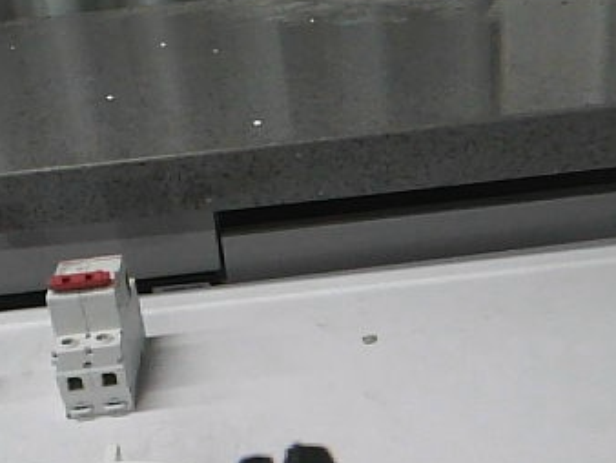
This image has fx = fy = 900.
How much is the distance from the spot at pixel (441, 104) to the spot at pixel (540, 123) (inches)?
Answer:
2.7
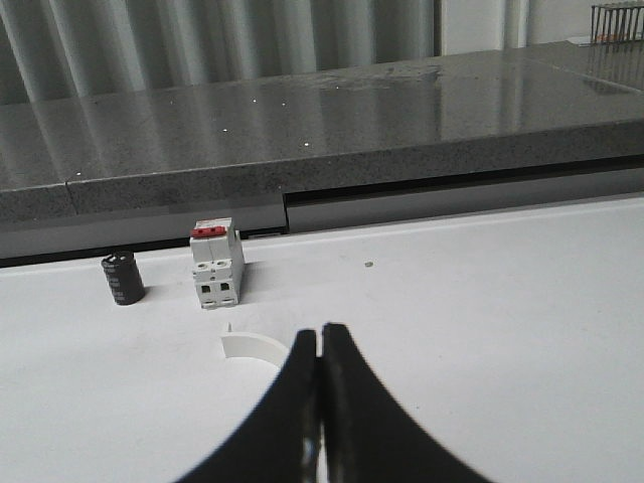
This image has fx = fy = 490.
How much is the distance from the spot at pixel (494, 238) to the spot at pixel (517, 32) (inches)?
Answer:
30.0
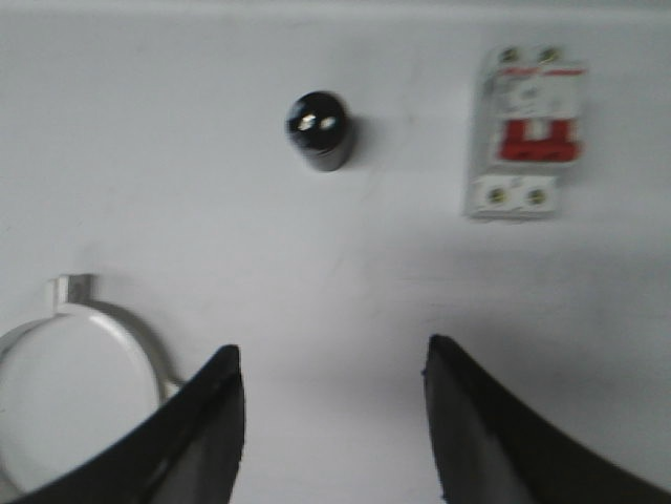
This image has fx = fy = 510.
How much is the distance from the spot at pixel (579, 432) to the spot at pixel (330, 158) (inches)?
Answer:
7.6
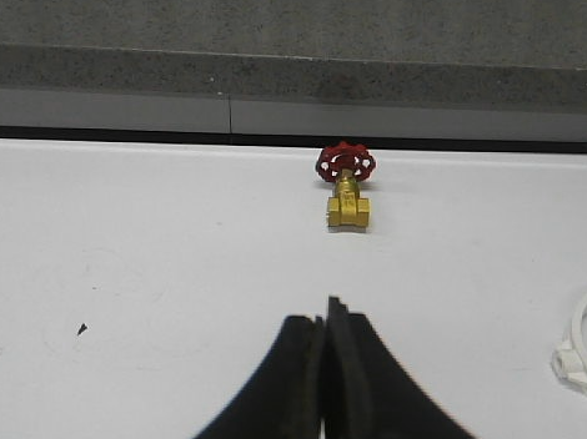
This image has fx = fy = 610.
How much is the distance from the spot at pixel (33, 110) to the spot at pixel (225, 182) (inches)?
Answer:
7.7
